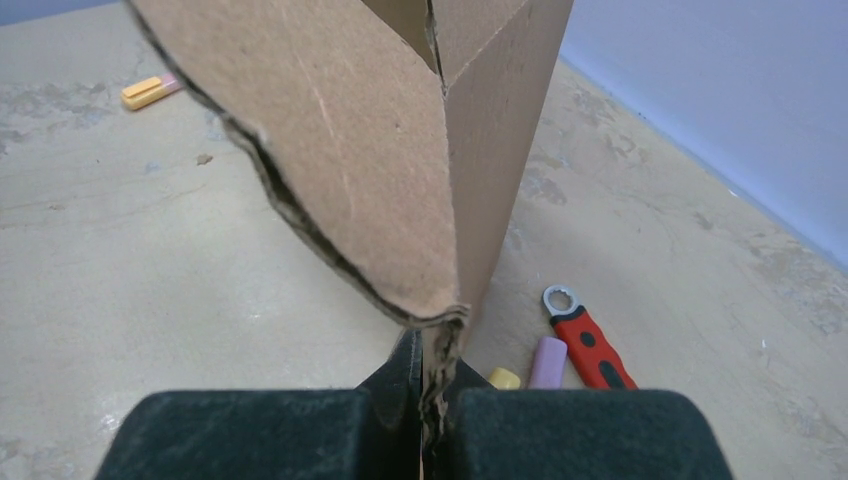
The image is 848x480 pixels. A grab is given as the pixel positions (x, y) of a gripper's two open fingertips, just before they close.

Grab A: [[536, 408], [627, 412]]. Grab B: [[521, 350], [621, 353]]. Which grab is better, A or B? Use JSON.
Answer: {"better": "B", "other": "misses"}

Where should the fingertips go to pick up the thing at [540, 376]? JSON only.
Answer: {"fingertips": [[525, 330], [607, 331]]}

